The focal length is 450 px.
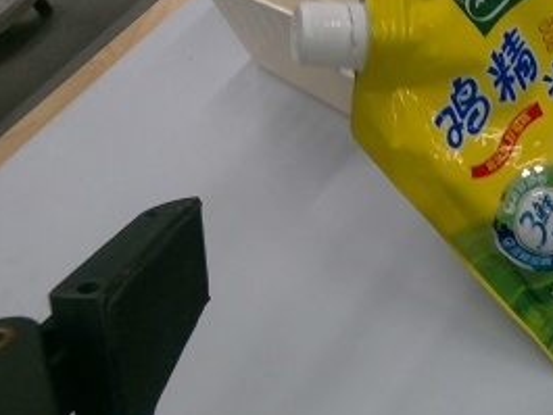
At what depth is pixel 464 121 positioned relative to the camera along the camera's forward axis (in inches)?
6.12

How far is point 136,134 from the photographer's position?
36.2 cm

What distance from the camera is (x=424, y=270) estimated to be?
24.0 cm

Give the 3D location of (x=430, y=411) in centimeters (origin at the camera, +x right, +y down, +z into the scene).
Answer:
(7.3, 9.7, 20.9)

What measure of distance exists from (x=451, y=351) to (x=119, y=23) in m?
1.586

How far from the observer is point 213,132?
0.338 m

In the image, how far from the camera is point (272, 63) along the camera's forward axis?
0.316 meters

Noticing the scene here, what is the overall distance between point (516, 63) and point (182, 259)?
135 millimetres

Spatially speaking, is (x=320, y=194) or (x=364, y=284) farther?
(x=320, y=194)

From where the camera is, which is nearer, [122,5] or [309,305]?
[309,305]

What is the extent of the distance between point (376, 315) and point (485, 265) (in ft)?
0.259

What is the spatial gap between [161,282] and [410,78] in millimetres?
109

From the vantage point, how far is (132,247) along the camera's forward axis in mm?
80

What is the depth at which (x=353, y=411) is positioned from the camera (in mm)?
221

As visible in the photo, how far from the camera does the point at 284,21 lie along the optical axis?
24.3cm

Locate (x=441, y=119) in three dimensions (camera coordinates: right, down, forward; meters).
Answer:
(0.059, -0.031, 0.155)

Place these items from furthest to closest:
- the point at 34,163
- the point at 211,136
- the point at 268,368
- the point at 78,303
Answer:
the point at 34,163 → the point at 211,136 → the point at 268,368 → the point at 78,303

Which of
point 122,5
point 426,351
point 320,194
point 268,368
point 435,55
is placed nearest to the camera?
point 435,55

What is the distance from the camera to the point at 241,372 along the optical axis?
250 mm

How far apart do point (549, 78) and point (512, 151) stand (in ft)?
0.099

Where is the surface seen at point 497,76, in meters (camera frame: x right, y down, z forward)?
(0.079, -0.047, 0.152)

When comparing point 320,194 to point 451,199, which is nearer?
point 451,199

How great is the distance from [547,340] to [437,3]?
146 millimetres
